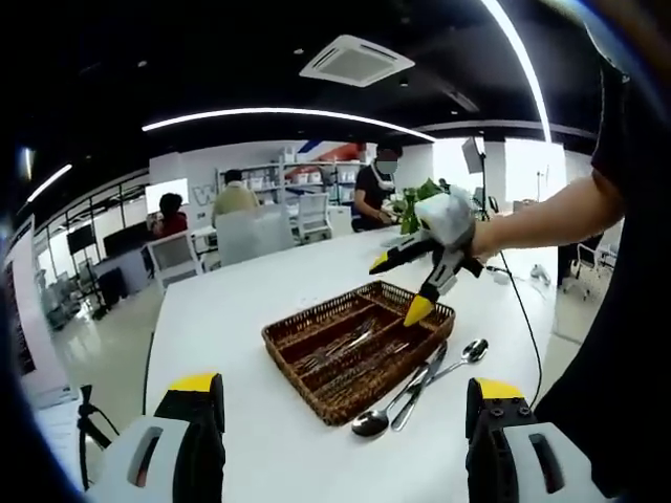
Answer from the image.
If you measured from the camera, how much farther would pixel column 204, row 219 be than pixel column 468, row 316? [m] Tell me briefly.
3.09 metres behind.
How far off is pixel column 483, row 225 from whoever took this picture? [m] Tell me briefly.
Depth: 0.28 metres.
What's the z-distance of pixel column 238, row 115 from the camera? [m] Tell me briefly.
Roughly 2.88 metres.
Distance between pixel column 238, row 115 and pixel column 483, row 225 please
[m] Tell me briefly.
Around 4.32 metres.
